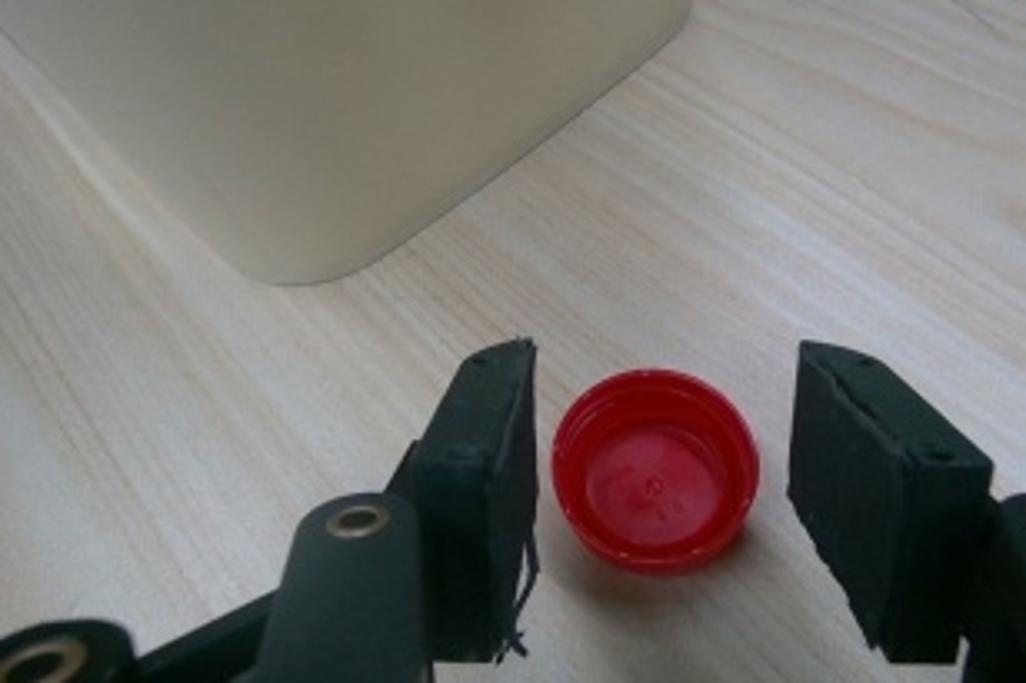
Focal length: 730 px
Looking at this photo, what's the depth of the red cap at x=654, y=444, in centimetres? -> I'd estimate 12.5 centimetres.
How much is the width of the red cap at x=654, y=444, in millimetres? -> Around 32 millimetres across.
